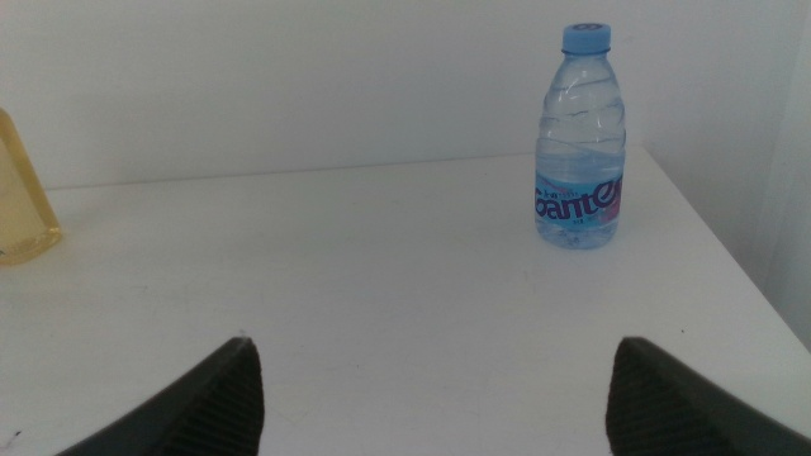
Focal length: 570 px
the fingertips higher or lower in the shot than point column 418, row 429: higher
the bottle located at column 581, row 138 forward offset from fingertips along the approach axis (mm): 303
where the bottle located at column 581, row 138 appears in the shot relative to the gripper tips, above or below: above
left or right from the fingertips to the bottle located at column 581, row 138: right
